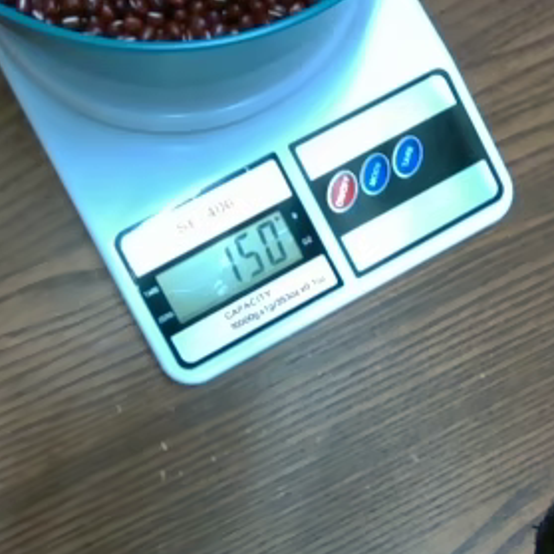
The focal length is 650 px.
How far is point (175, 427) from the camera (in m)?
0.25
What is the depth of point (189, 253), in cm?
23.5
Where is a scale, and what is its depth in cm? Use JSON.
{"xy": [271, 189], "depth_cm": 23.7}
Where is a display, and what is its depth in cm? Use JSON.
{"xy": [253, 253], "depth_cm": 23.7}
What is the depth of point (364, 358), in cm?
25.4
